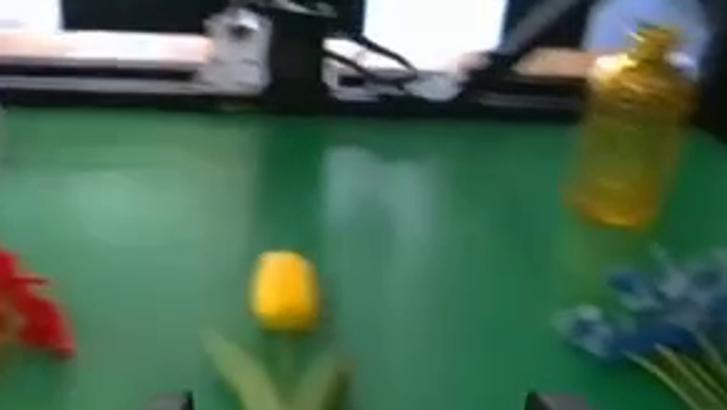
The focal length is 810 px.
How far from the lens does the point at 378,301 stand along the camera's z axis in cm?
48.6

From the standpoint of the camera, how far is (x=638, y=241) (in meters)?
0.57

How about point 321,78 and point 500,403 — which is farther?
point 321,78

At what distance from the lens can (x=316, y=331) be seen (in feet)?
1.49

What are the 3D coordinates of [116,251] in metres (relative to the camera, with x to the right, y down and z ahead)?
(-0.160, 0.030, 0.509)

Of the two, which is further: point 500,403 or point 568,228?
point 568,228

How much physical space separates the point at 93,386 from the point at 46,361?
0.114 feet

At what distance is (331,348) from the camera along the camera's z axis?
442 millimetres

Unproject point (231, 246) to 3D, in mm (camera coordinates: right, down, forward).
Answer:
(-88, 27, 525)

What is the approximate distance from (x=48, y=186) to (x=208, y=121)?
15.9cm

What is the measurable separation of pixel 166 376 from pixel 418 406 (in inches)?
5.22

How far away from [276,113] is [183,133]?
3.38 inches

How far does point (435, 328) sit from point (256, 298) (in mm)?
105

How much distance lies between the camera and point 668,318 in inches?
17.66

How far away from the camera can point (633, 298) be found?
470 mm

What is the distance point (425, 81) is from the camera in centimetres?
73.2

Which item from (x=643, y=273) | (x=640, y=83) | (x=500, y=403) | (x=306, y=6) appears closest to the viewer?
(x=500, y=403)

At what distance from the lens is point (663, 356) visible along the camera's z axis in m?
0.44

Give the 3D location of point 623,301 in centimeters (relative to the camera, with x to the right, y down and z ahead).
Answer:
(15.6, 6.0, 50.4)

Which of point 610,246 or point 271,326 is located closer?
point 271,326

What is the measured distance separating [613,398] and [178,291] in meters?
0.25

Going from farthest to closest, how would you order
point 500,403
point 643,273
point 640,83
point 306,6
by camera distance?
point 306,6
point 640,83
point 643,273
point 500,403

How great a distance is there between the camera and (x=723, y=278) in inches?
17.88
